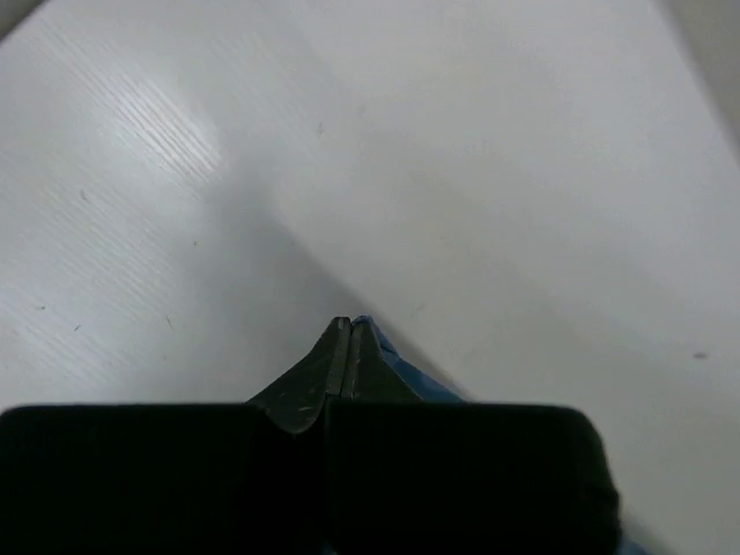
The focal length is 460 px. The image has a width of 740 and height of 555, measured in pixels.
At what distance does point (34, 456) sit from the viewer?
0.104 feet

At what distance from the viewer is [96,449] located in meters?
0.032

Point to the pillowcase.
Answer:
[402,371]

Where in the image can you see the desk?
[172,174]

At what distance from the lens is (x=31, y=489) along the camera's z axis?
0.031 metres
